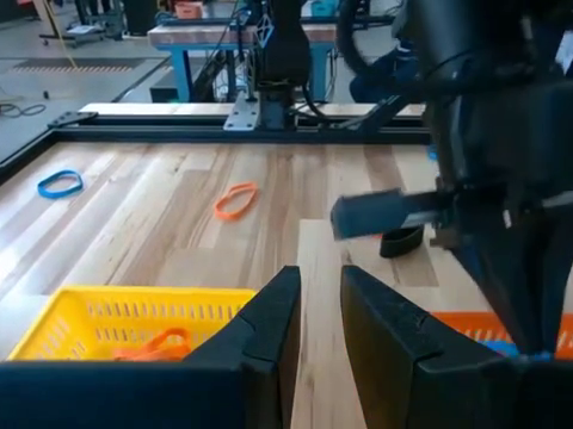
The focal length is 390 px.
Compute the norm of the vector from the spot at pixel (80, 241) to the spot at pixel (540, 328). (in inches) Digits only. 16.5
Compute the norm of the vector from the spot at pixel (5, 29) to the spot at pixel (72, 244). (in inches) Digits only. 249.6
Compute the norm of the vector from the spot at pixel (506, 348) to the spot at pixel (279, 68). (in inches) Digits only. 17.2
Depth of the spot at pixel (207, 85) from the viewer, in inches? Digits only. 80.1
